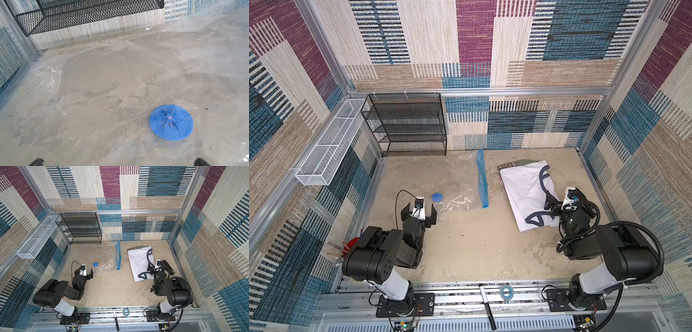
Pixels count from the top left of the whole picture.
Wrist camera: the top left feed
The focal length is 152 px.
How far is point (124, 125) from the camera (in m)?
0.211
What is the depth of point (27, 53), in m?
0.484
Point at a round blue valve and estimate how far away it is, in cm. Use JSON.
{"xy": [171, 122], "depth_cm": 18.9}
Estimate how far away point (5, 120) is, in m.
0.277
